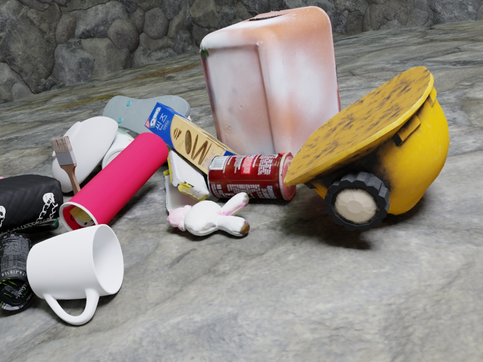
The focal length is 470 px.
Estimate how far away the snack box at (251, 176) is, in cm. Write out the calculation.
Edges: (209, 191), (296, 186)
Actual span ≈ 13.3 cm
Span in the image = √((296 - 209)² + (191 - 186)²) = 87 px
Distance from the camera = focal length · actual span / span in the image = 470 · 13.3 / 87 = 71.9 cm
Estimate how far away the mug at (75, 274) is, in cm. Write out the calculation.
Edges: (78, 228), (78, 325)
Actual span ≈ 11.1 cm
Span in the image = 325 - 228 = 97 px
Distance from the camera = focal length · actual span / span in the image = 470 · 11.1 / 97 = 53.8 cm
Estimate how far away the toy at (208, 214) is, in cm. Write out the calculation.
Edges: (167, 222), (246, 220)
Actual span ≈ 11.0 cm
Span in the image = √((246 - 167)² + (222 - 220)²) = 79 px
Distance from the camera = focal length · actual span / span in the image = 470 · 11.0 / 79 = 65.4 cm
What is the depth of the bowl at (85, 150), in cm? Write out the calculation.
Edges: (111, 118), (63, 192)
Actual span ≈ 17.6 cm
Span in the image = √((111 - 63)² + (192 - 118)²) = 88 px
Distance from the camera = focal length · actual span / span in the image = 470 · 17.6 / 88 = 94.0 cm
